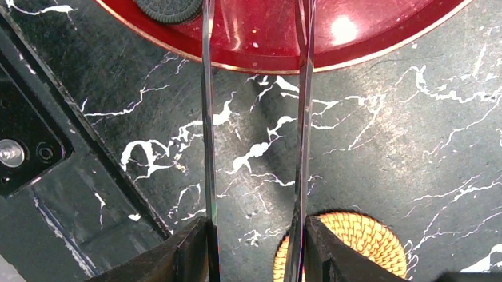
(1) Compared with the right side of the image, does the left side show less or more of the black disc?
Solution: more
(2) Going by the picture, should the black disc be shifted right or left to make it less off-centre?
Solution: right
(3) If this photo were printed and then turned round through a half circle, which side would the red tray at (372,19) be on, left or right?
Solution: left
